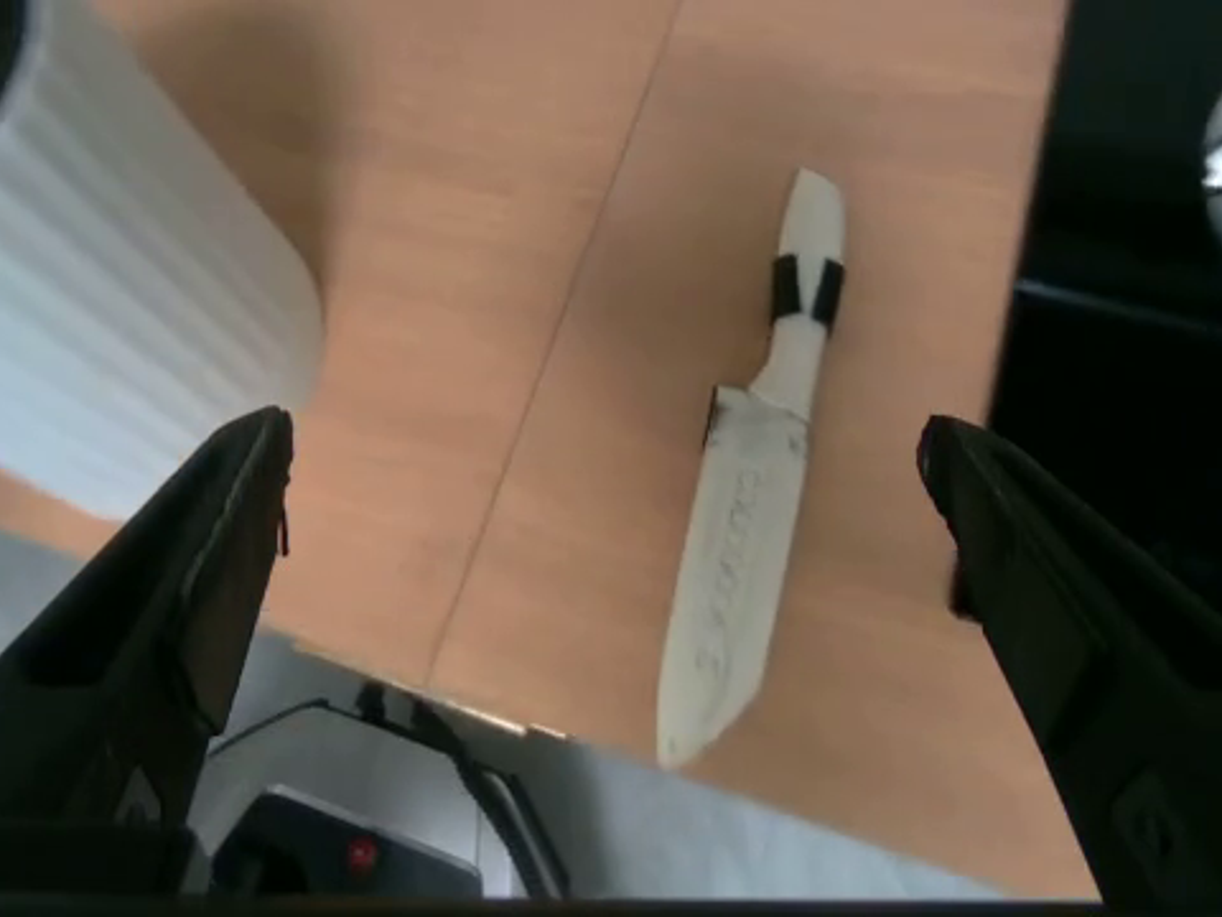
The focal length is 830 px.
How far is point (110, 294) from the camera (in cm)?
26.8
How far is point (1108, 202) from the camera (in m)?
0.39
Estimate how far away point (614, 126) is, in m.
0.44
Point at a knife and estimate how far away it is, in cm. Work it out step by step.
Location: (747, 551)
Edges: (700, 461), (802, 482)
Apparent size = sqrt((802 - 700)^2 + (482 - 461)^2) = 104 px
True size: about 4.4 cm
Depth = focal length * true size / apparent size = 830 * 4.4 / 104 = 35.1 cm
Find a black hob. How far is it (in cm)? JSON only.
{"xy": [1192, 304], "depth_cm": 36.4}
